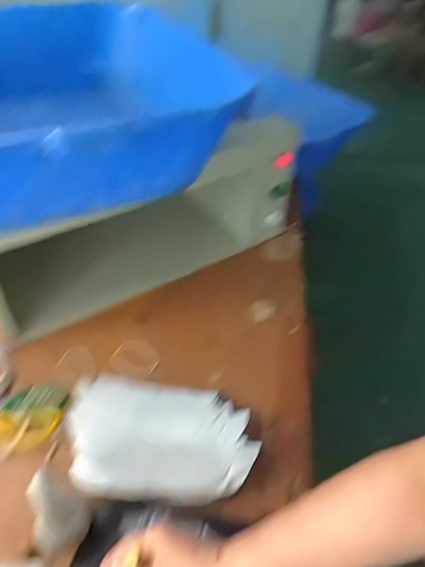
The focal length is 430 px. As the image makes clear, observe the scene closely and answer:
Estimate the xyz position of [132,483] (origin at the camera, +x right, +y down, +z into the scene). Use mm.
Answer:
(-115, 289, 614)

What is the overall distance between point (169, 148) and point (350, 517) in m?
0.46

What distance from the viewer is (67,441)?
0.66 metres

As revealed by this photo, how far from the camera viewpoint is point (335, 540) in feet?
1.29

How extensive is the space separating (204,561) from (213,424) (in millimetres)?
274

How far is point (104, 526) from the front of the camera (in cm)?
58.1

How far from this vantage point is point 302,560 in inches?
15.56

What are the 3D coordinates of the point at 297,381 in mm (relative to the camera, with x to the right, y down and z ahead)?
(153, 176, 768)

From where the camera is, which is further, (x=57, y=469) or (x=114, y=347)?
(x=114, y=347)

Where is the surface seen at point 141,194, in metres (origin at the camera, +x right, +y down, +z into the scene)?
(-0.105, -0.132, 0.633)

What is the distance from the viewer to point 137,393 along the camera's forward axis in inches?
27.26

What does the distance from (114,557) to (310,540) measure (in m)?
0.21

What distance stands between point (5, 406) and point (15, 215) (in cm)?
31.6

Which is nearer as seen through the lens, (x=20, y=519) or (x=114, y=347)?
(x=20, y=519)

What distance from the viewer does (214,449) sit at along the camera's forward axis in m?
0.66

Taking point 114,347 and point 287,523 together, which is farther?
point 114,347

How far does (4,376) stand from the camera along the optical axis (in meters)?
0.73

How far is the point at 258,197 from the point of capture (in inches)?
37.54

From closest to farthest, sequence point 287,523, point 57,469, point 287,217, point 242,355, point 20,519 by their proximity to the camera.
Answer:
point 287,523
point 20,519
point 57,469
point 242,355
point 287,217

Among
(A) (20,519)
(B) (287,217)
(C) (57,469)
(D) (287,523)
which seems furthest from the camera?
(B) (287,217)

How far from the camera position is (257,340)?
81.0 centimetres

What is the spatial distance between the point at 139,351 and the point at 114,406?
143 millimetres

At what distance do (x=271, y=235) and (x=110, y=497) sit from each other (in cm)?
68.9
